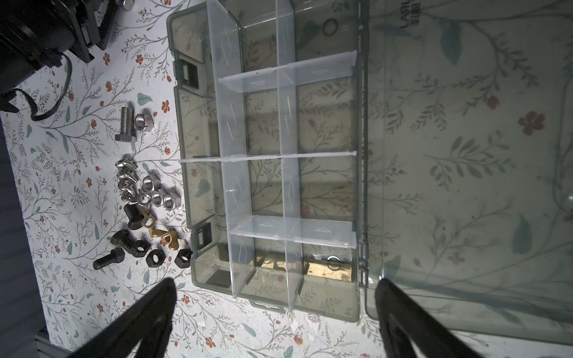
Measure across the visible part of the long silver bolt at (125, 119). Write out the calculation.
Real size ≈ 5.0 cm
Edges: (125, 107), (125, 141)
Size in the image = 141 - 107 = 34 px
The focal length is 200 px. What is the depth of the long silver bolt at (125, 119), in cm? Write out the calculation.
Distance = focal length × real size / size in the image = 200 × 5.0 / 34 = 29.4 cm
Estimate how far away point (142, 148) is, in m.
0.324
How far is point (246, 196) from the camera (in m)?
0.249
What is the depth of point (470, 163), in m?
0.182
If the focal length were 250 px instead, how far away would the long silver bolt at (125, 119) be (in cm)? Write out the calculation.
Distance = focal length × real size / size in the image = 250 × 5.0 / 34 = 36.8 cm
